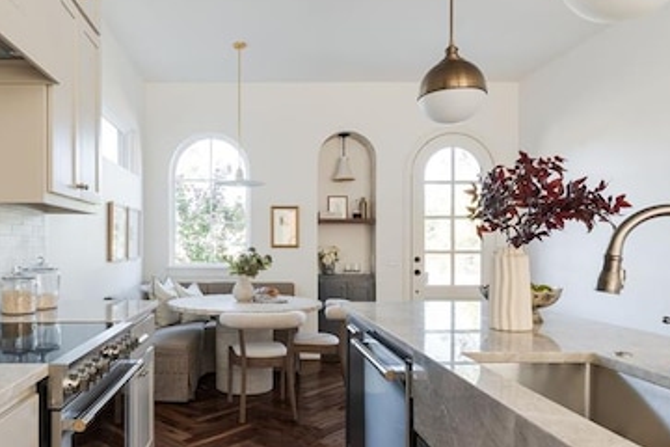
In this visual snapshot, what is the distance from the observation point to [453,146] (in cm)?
621

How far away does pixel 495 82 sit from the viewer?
6.32m

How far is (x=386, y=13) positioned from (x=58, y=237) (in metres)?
2.93

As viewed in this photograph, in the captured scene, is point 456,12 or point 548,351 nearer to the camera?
point 548,351

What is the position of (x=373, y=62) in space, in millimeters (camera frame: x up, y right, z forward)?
(1560, 324, 5295)

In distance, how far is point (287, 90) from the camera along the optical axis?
587 cm

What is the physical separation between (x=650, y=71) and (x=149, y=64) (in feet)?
13.9

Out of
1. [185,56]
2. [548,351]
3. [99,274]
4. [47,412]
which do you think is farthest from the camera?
[185,56]

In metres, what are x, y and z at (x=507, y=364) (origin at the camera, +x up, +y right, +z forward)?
(-0.40, 0.47, 1.56)

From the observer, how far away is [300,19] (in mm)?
4200

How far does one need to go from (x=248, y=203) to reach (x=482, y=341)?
430 cm

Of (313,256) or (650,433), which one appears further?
(313,256)

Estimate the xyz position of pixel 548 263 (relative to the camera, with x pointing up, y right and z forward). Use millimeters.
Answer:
(-428, 2124, 5769)

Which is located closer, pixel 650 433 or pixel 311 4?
pixel 650 433

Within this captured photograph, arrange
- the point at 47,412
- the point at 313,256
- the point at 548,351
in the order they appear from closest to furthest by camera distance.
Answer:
the point at 47,412 → the point at 548,351 → the point at 313,256

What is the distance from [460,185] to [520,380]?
4805mm

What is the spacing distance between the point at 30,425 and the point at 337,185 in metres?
5.29

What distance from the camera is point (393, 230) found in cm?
598

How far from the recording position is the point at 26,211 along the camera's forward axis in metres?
2.34

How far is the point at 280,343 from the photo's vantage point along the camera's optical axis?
3.93m

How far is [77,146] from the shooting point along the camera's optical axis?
216 centimetres

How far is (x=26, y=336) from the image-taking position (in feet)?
5.14

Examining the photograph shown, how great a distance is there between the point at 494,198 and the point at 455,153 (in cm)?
447
